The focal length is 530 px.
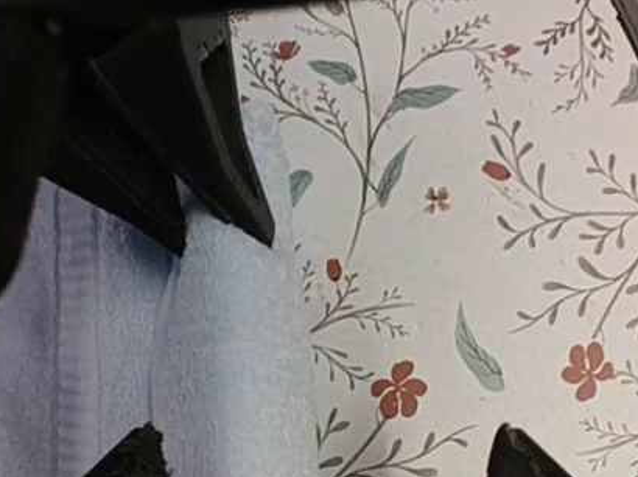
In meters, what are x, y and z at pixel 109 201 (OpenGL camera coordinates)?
(-0.057, 0.009, -0.137)

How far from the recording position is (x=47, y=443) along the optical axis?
0.588 feet

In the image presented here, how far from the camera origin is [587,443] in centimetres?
14.8

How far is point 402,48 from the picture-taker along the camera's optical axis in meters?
0.218

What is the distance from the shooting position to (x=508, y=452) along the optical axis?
0.284 feet

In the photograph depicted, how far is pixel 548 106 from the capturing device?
0.194m

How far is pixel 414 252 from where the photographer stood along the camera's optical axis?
0.601 feet

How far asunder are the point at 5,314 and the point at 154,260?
0.273ft

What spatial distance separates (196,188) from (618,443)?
0.501 feet

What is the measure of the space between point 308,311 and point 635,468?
0.407 ft

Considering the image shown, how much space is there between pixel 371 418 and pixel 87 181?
0.367 ft

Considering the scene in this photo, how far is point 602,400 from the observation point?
15.2 centimetres

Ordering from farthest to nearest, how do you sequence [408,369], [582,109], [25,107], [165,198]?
[582,109] → [408,369] → [165,198] → [25,107]

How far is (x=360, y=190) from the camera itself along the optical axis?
19.6 centimetres

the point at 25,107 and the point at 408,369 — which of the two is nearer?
the point at 25,107

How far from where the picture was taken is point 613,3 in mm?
208

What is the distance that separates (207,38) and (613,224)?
15.2 cm

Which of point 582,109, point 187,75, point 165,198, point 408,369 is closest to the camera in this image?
point 187,75

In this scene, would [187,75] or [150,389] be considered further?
[150,389]

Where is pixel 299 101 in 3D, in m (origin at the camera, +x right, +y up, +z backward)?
(-0.008, 0.057, -0.216)

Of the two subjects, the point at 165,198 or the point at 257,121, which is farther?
the point at 257,121

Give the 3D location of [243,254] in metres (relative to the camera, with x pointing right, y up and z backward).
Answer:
(-0.022, -0.005, -0.154)

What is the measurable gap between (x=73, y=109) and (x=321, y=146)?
0.108 m
